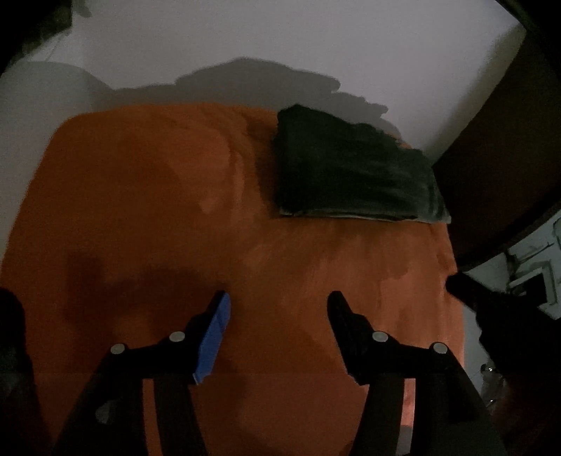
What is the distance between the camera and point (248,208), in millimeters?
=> approximately 461 millimeters
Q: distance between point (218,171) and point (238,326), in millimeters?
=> approximately 348 millimeters
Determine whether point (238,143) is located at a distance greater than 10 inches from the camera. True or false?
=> true
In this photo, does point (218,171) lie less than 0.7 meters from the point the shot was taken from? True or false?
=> true
